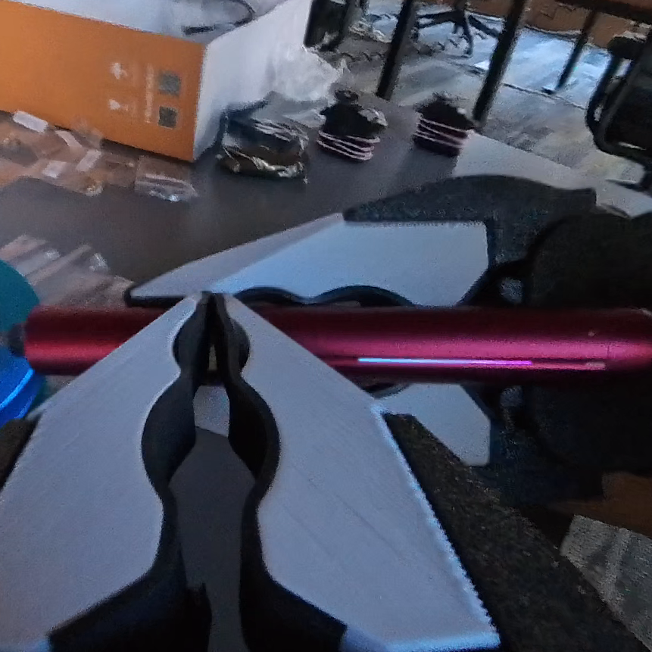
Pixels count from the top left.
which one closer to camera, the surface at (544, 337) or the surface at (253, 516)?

The surface at (253, 516)

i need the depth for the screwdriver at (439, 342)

Around 0.149 meters

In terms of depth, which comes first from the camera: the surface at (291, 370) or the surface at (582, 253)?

The surface at (291, 370)

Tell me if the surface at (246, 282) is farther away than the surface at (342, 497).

Yes

